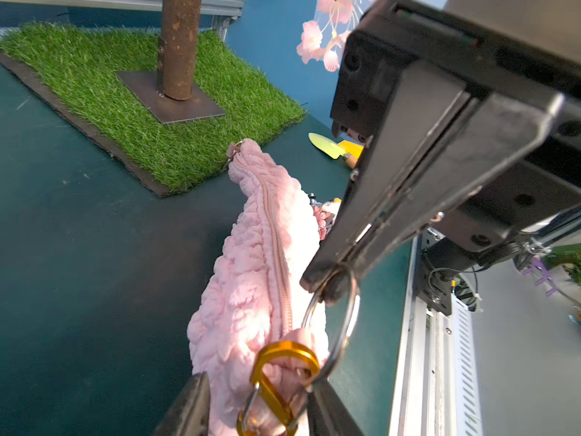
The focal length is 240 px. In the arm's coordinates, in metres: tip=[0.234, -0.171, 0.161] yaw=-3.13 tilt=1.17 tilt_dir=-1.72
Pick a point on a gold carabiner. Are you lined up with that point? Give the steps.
Gold carabiner: pixel (285, 348)
Spot straight below the gripper: (255, 373)
Gap right in the image ~ 0.009 m
Gap up in the image ~ 0.006 m
Image right, in the arm's axes = (cos(yaw), sin(yaw)) = (cos(-3.13), sin(-3.13)) = (-1.000, -0.012)
Image up, in the arm's axes = (-sin(yaw), cos(yaw)) = (0.012, -1.000)
Move = gap right * image right + gap up * image up = 0.009 * (-1.000, -0.012) + 0.006 * (0.012, -1.000) = (-0.009, -0.006) m
Target = tip + move = (0.234, -0.171) + (-0.009, -0.006) = (0.225, -0.177) m
Length of the move = sqrt((-0.009)**2 + (-0.006)**2) = 0.011 m
Lined up (within 0.02 m)? 0.011 < 0.02, so yes
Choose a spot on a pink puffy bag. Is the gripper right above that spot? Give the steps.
Pink puffy bag: pixel (268, 251)
Spot straight below the gripper: (255, 373)
Gap right in the image ~ 0.016 m
Gap up in the image ~ 0.070 m
Image right, in the arm's axes = (cos(yaw), sin(yaw)) = (cos(-3.13), sin(-3.13)) = (-1.000, -0.012)
Image up, in the arm's axes = (-sin(yaw), cos(yaw)) = (0.012, -1.000)
Move = gap right * image right + gap up * image up = 0.016 * (-1.000, -0.012) + 0.070 * (0.012, -1.000) = (-0.015, -0.070) m
Target = tip + move = (0.234, -0.171) + (-0.015, -0.070) = (0.219, -0.241) m
Length of the move = sqrt((-0.015)**2 + (-0.070)**2) = 0.072 m
Lined up (within 0.02 m)? 0.072 >= 0.02, so no
